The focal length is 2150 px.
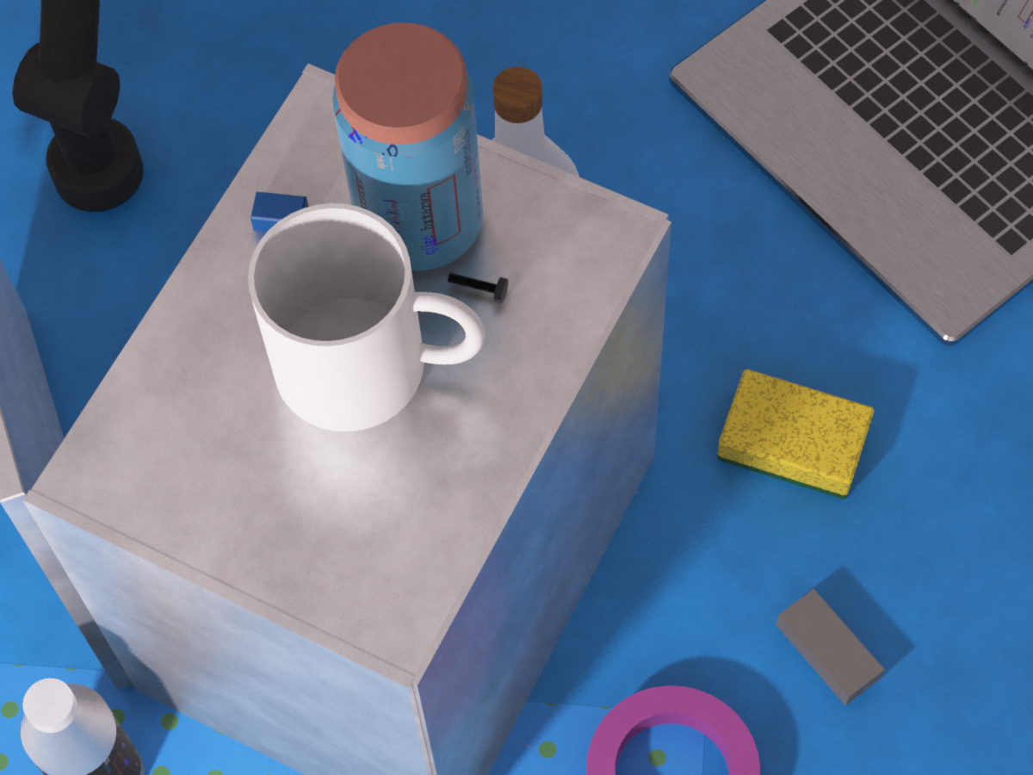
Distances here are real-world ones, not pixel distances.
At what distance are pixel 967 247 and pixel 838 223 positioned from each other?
0.10 meters

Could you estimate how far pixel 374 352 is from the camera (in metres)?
1.10

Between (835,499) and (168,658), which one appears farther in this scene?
(835,499)

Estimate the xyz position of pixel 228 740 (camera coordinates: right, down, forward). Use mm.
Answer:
(-193, 237, 1444)

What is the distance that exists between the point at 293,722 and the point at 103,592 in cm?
14.6

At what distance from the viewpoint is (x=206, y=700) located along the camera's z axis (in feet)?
4.53

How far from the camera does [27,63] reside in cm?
151.6

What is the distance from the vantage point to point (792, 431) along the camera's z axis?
1.50m

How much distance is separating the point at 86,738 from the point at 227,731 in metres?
0.14

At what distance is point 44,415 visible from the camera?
4.737ft

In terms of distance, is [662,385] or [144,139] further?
[144,139]

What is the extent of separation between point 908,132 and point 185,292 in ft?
2.12

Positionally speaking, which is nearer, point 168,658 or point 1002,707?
point 168,658

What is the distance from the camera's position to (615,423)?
132.7 centimetres

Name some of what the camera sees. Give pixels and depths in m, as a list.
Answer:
- jar (411, 139): 1.096 m
- mug (340, 298): 1.207 m

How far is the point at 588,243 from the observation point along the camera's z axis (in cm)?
122.4

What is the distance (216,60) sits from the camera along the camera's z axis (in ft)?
5.53

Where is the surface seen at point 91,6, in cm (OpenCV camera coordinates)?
(-29.2, -26.2, 148.1)
